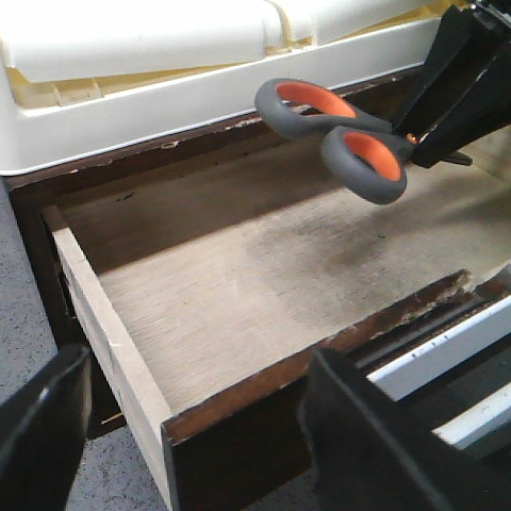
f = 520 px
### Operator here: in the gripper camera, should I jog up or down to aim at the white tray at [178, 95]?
up

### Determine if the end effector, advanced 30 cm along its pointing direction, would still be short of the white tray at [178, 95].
no

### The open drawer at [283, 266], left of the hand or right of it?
right

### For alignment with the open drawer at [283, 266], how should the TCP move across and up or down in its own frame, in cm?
right: 5.7 cm and down: 6.4 cm

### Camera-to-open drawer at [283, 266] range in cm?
about 33.3 cm

